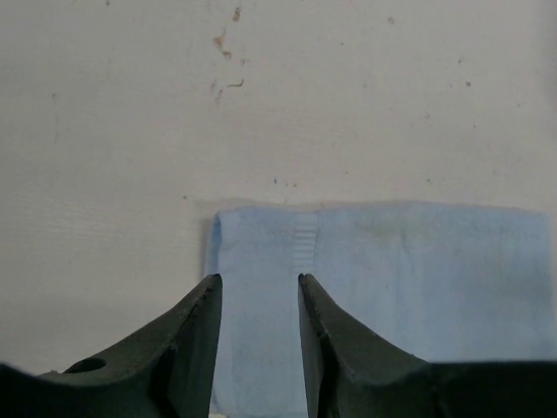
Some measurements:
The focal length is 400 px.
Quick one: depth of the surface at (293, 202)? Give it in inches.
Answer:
13.6 in
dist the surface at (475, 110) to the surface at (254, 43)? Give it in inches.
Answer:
9.7 in
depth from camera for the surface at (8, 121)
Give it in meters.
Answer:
0.290 m
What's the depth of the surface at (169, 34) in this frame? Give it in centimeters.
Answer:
33.5 cm
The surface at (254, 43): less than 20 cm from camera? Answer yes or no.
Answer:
no
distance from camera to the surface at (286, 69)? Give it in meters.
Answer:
0.363 m
